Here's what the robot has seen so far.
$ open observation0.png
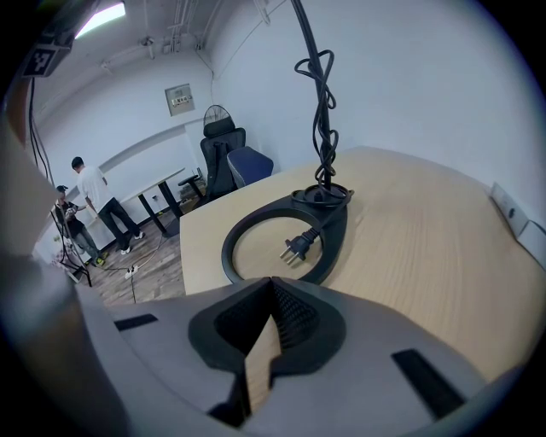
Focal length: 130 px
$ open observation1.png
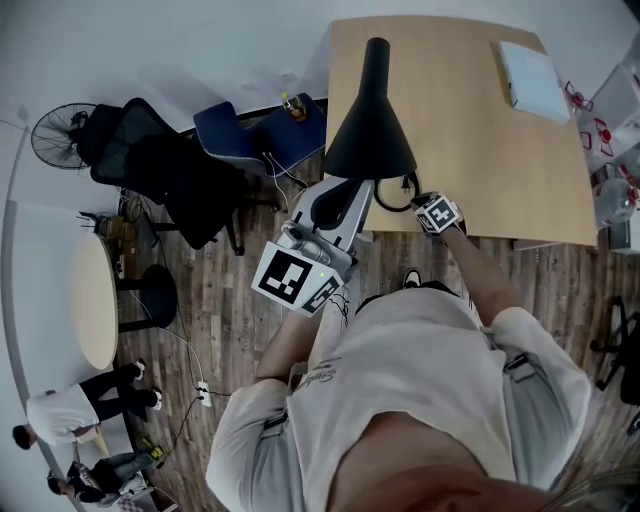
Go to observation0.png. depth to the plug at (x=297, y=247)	14 centimeters
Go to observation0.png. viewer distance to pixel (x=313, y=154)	104 centimeters
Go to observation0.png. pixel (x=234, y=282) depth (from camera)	12 centimeters
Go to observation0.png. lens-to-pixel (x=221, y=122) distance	109 centimeters
